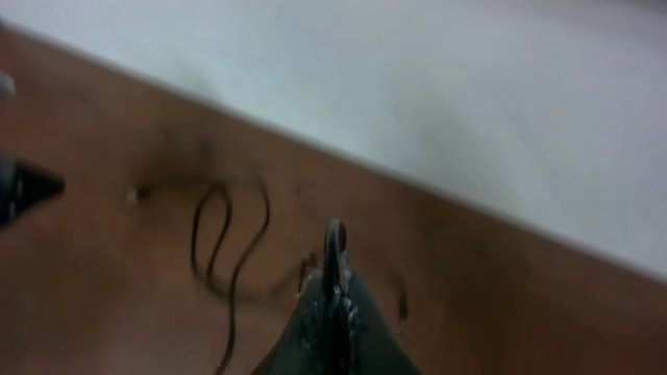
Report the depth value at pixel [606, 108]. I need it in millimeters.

Roughly 404 mm

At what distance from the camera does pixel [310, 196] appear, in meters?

Roughly 0.616 m

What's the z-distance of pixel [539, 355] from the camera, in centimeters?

Roughly 50.0 cm

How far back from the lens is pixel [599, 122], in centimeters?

Roughly 42.0 cm

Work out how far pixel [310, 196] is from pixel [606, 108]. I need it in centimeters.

Roughly 44.1 cm

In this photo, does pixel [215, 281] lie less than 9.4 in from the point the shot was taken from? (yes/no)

No

